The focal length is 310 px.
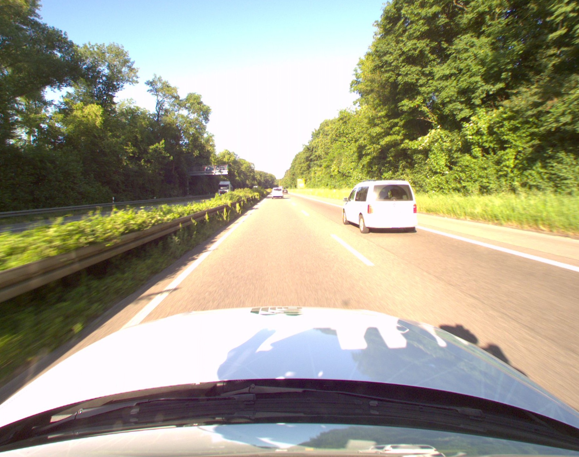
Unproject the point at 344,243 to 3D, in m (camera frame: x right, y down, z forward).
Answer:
(1.46, 0.37, 8.72)

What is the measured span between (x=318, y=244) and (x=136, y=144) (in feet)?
157

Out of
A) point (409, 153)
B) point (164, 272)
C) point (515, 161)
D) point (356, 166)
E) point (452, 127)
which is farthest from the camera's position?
point (356, 166)

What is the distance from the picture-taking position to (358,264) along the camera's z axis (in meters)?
6.41

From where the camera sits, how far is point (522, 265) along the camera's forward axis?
20.8 ft

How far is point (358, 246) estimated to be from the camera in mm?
8329

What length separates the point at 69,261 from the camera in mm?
3970

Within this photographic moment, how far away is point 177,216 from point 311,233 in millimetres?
4427

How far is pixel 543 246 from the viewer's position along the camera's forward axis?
818 cm

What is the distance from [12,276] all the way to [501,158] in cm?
2130

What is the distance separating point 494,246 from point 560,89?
10.3 meters

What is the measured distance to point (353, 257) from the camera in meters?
7.09

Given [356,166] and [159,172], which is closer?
[356,166]

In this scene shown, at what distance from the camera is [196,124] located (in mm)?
57603

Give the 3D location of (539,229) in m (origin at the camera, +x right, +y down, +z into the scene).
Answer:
(8.07, -0.03, 10.77)

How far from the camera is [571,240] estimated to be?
354 inches

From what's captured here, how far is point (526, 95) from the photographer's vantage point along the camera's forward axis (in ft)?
48.7

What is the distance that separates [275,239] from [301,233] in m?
1.53

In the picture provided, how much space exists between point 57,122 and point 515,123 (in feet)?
147

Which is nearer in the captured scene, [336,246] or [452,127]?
[336,246]

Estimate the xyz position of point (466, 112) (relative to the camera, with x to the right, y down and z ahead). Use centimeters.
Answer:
(1092, -718, 1944)

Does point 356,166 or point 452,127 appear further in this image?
point 356,166

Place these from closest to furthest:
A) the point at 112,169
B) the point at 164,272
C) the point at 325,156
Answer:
1. the point at 164,272
2. the point at 112,169
3. the point at 325,156
